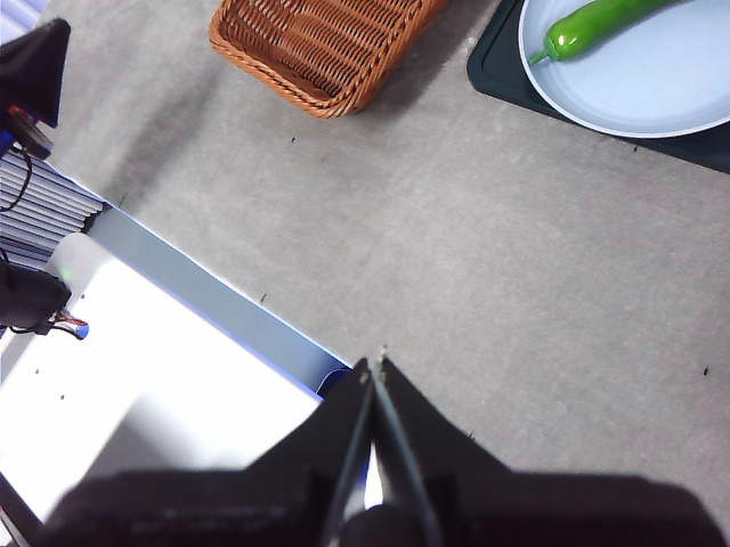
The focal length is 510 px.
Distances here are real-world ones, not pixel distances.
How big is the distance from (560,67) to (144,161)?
434 millimetres

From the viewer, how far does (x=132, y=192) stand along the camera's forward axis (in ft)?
1.853

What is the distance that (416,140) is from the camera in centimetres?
45.3

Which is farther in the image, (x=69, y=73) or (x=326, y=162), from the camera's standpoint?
(x=69, y=73)

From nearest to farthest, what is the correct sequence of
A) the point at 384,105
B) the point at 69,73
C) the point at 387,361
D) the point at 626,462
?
the point at 387,361 < the point at 626,462 < the point at 384,105 < the point at 69,73

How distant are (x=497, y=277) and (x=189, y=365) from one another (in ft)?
1.089

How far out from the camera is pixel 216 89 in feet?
1.826

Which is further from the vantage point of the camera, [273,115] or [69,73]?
[69,73]

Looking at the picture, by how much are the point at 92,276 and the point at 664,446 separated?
619mm

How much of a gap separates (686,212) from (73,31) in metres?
0.743

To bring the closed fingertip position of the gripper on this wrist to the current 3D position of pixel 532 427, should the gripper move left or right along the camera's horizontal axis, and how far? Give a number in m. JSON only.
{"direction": "right", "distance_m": 0.111}

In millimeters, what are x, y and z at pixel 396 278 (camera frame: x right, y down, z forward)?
(19, 6, 430)

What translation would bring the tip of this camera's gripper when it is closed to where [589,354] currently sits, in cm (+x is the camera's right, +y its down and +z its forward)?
(15.0, 2.9, 23.9)

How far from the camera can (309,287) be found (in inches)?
18.02

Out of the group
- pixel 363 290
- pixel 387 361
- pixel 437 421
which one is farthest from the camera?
pixel 363 290

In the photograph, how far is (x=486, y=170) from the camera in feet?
1.388

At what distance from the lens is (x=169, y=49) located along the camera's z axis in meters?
0.600

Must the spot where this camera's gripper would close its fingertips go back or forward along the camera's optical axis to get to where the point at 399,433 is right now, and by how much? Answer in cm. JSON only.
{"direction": "back", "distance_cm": 3.3}

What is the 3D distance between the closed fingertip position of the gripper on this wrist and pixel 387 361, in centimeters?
0.8

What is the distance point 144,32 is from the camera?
2.044 ft

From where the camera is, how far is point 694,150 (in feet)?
1.191

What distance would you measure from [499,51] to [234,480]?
454 mm

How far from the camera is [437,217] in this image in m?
0.429

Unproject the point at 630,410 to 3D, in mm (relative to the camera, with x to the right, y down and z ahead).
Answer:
(171, 93, 345)

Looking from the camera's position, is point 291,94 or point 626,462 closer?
point 626,462

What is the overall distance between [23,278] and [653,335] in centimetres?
62.4

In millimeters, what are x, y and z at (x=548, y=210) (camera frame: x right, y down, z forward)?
(134, -48, 397)
